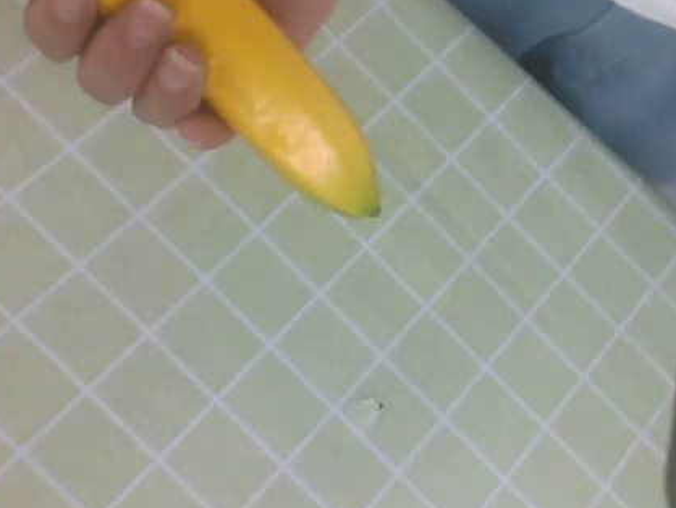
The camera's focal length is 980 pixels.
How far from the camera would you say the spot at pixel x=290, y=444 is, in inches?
20.5 inches.
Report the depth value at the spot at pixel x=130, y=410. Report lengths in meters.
0.505 meters.
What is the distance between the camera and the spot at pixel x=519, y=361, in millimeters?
570 millimeters.
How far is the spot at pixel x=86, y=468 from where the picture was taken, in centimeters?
49.0 centimeters.
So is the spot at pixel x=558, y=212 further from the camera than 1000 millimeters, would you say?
No.
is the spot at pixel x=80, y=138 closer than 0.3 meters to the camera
No.
